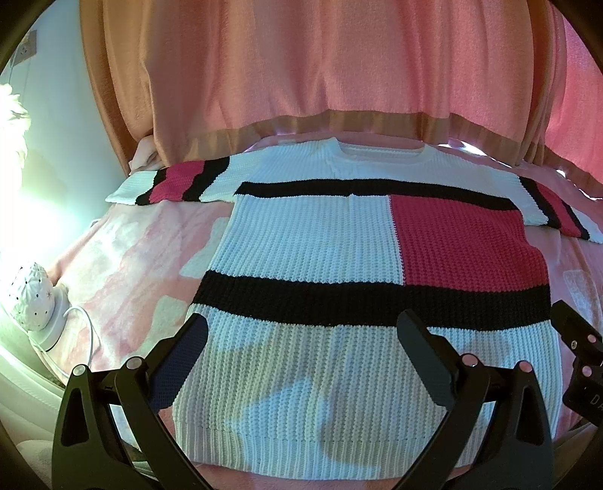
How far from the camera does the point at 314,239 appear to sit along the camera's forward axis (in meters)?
0.273

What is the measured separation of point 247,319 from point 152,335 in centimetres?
13.6

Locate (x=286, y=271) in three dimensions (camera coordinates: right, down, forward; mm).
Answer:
(-15, 25, 244)

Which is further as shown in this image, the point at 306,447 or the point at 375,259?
the point at 375,259

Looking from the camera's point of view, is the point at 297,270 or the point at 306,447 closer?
the point at 306,447

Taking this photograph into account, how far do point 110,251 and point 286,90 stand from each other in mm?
478

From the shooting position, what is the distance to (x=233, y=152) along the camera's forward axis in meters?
0.495

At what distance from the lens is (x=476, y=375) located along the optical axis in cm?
5.2

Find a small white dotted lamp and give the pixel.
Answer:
[32, 297]

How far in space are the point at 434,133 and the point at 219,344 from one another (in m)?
0.580

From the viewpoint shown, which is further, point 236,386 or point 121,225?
point 121,225

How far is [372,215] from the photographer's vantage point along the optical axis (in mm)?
289

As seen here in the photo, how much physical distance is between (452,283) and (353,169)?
0.853ft

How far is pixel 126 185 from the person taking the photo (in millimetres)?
475

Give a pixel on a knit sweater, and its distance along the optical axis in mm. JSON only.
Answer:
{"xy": [316, 245], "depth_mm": 265}

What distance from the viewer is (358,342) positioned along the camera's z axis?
179 mm

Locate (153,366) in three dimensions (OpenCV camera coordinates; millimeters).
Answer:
(-52, 42, 62)

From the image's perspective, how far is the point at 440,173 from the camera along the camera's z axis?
0.343 meters

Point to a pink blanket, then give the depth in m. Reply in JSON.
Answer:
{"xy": [132, 256], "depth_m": 0.321}

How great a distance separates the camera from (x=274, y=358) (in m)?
0.180
